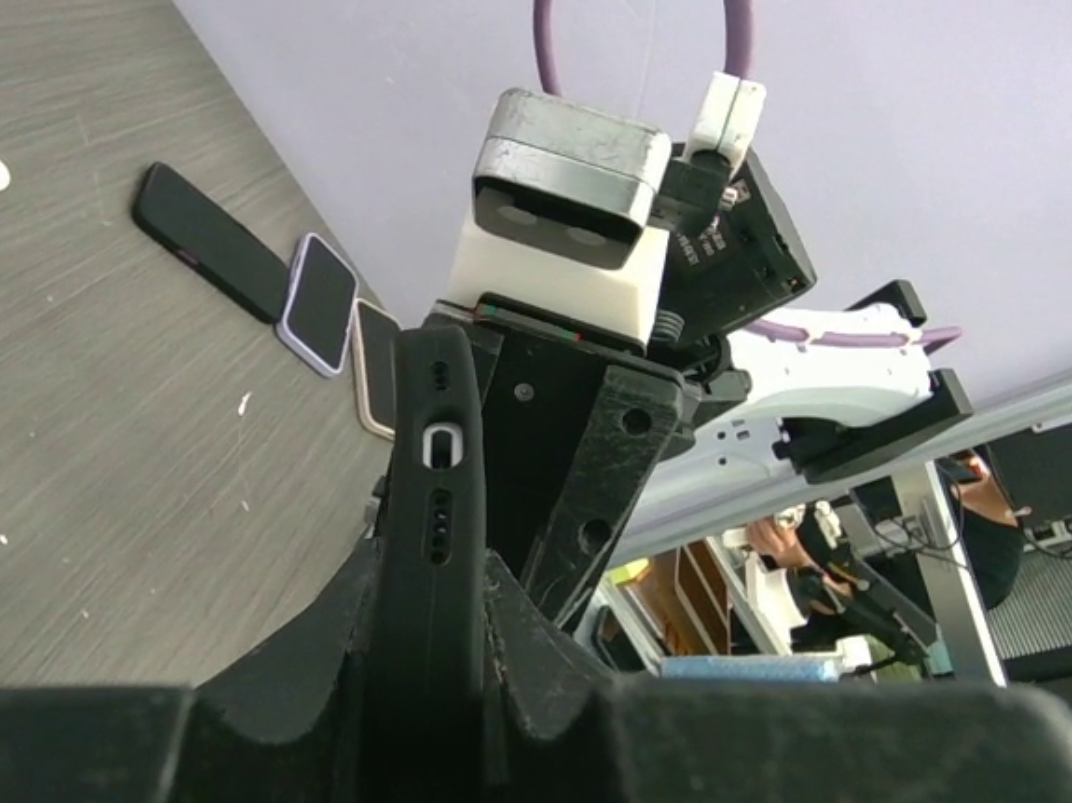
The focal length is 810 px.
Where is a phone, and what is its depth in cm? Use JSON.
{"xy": [181, 218], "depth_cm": 65.3}
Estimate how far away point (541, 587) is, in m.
0.218
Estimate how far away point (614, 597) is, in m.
1.063
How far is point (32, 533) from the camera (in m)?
0.458
